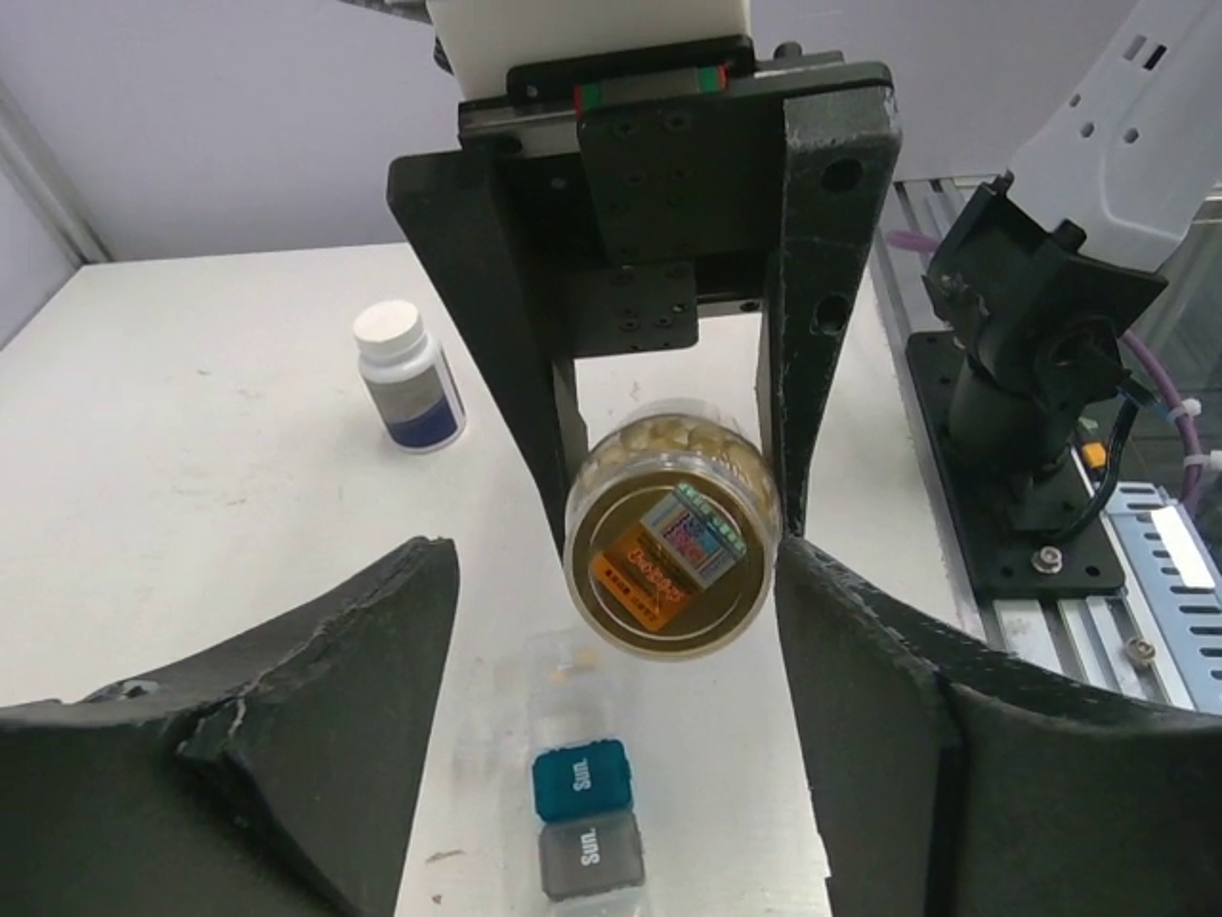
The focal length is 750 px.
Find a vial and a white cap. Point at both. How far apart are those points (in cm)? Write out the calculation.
Vial: at (405, 371), depth: about 42.8 cm
White cap: at (388, 329), depth: about 42.0 cm
Difference across the image: about 2.4 cm
Depth difference = 42.8 - 42.0 = 0.8 cm
Distance = sqrt(difference across the image^2 + depth difference^2) = sqrt(2.4^2 + 0.8^2) = 2.5 cm
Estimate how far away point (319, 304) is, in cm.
59.9
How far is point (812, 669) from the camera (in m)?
0.119
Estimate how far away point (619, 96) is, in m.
0.145
